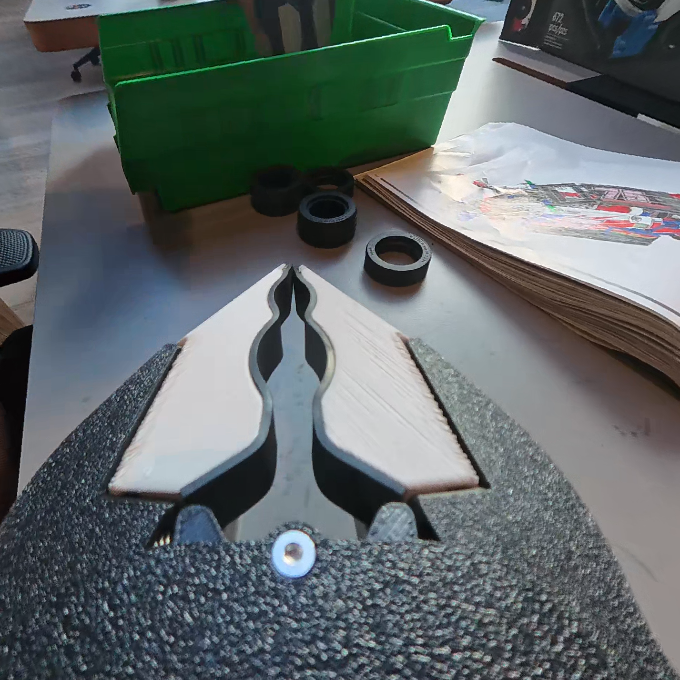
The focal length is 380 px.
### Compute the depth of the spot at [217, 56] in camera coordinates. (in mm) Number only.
372

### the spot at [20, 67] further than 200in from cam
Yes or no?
no

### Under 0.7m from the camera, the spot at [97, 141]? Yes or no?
yes

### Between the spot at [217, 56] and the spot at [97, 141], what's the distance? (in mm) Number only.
159

